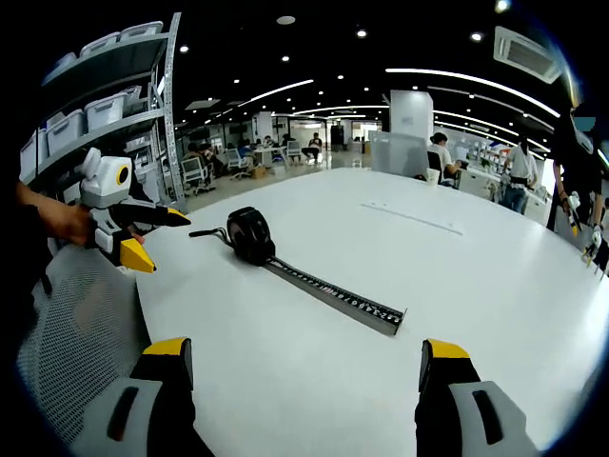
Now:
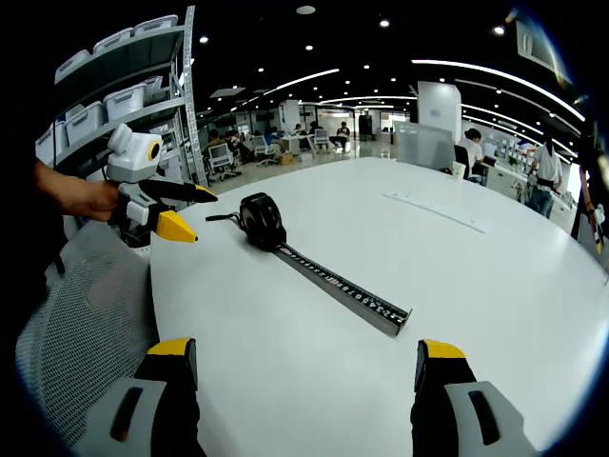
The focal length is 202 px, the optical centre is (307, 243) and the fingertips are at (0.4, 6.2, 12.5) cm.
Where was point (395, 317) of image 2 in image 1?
[392, 318]
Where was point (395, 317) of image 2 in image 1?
[392, 318]
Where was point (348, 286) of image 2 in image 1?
[343, 293]
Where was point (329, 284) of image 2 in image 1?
[324, 293]
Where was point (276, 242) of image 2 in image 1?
[266, 256]
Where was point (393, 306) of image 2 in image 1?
[388, 308]
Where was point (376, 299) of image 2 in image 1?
[371, 303]
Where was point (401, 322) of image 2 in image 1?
[398, 322]
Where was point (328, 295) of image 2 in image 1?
[322, 303]
